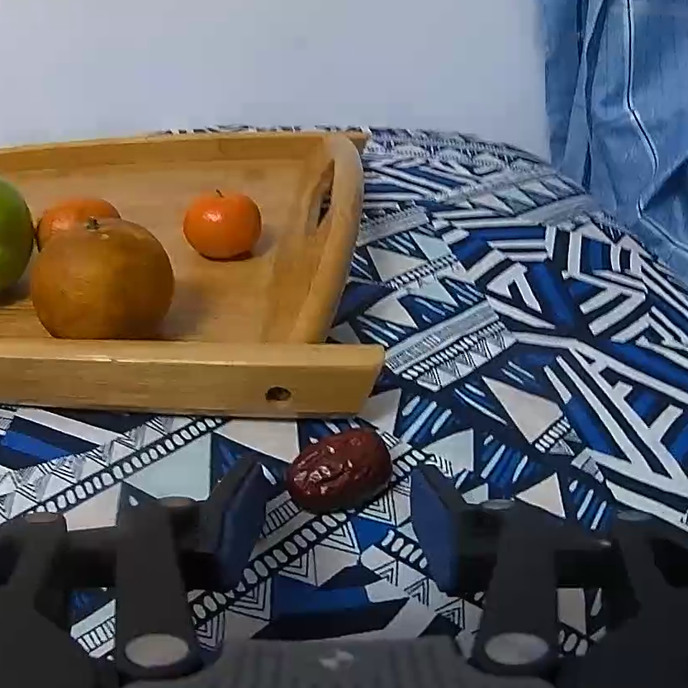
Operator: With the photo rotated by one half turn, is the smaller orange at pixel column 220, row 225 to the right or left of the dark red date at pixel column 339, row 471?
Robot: Right.
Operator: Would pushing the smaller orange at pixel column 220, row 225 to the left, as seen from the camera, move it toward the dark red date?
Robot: No.
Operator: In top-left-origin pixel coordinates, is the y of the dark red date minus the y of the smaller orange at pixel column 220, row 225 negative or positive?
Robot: Positive.
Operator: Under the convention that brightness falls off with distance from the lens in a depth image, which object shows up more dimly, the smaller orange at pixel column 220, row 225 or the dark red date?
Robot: The smaller orange.
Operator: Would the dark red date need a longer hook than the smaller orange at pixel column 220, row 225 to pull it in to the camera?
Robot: No.
